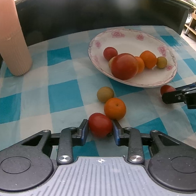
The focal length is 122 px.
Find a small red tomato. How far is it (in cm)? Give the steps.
Position in the image: (100, 125)
Opposite edges: (92, 113), (107, 135)
Apparent size = √((107 - 92)² + (135 - 113)²) = 27 px
Actual size ≈ 3.1 cm
Distance = focal length · actual size / apparent size = 122 · 3.1 / 27 = 14.0 cm
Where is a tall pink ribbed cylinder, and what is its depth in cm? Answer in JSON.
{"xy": [6, 34], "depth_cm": 13.3}
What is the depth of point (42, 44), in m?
0.275
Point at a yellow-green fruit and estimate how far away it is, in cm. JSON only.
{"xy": [105, 94], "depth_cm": 17.9}
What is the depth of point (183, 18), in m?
0.326
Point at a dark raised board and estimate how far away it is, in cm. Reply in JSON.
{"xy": [101, 9], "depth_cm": 25.8}
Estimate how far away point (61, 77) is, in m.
0.216
